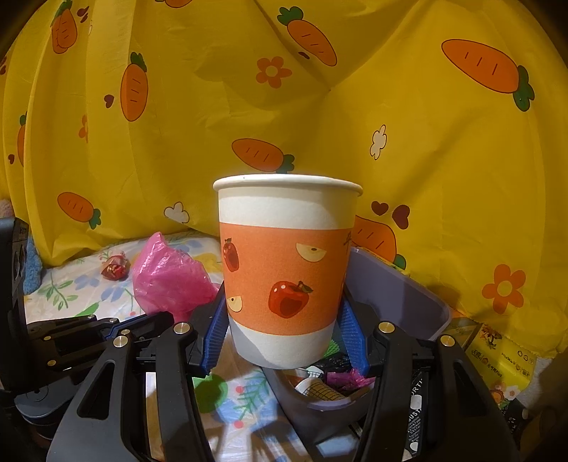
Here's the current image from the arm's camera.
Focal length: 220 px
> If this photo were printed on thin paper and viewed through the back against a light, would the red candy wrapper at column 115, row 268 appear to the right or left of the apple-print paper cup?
Right
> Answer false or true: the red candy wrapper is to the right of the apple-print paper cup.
False
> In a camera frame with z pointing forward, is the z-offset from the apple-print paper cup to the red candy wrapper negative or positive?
Positive
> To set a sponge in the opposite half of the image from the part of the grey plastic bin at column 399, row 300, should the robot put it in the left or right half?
Left
